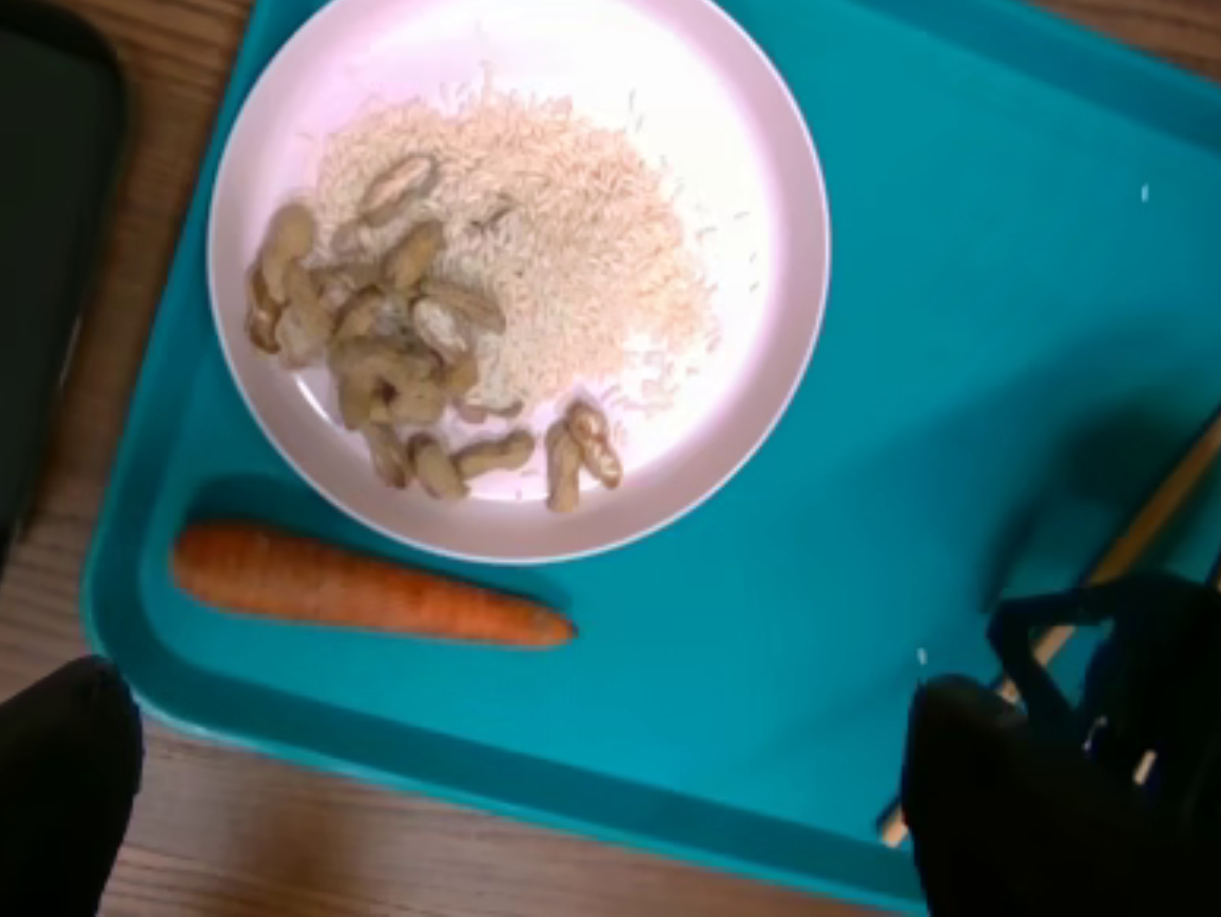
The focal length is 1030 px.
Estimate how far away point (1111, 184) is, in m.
0.34
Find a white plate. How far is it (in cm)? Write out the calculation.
Location: (526, 14)
Opposite edges: (298, 469), (739, 29)
Size in pixels = √((739 - 298)² + (469 - 29)²) = 623 px
Real size ≈ 18.5 cm
Depth = focal length · real size / size in pixels = 1030 · 18.5 / 623 = 30.6 cm
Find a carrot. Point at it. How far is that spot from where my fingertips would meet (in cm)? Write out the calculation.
Where the fingertips would meet: at (514, 714), depth ≈ 9.5 cm
Carrot: at (257, 570), depth ≈ 30.6 cm
Forward = object depth - fingertip depth = 30.6 - 9.5 = 21.1 cm
Right of the fingertips ≈ -7.9 cm
Down from the fingertips ≈ 3.2 cm
Distance = √(forward² + right² + down²) = √(21.1² + (-7.9)² + 3.2²) = 22.8 cm
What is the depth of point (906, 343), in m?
0.34
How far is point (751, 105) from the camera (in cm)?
31.3
